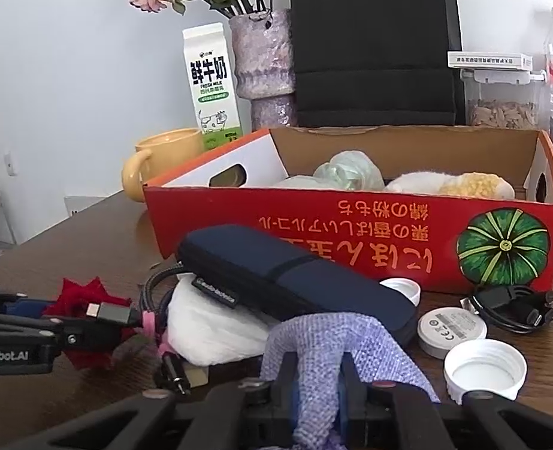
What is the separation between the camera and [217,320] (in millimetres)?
228

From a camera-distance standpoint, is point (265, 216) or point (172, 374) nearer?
point (172, 374)

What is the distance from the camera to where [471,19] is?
0.60 meters

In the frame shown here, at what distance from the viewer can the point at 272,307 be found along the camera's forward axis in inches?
8.69

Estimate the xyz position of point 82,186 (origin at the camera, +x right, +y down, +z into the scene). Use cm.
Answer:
(-60.1, -12.6, 128.7)

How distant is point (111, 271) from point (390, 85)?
455mm

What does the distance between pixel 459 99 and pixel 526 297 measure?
41.7 cm

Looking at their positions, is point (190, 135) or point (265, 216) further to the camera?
point (190, 135)

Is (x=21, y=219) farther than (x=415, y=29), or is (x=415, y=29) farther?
(x=21, y=219)

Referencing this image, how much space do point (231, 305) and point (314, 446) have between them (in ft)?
0.46

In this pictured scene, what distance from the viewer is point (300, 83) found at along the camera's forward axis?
69.1 cm

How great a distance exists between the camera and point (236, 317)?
0.767ft

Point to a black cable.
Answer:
(514, 305)

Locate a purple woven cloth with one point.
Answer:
(334, 353)

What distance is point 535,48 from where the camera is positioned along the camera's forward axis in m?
0.57

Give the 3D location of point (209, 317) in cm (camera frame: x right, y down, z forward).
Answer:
(-3.5, 4.8, 22.8)

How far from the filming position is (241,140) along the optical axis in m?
0.50

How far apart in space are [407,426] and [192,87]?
27.80 inches

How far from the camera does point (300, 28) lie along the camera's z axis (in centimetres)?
65.4
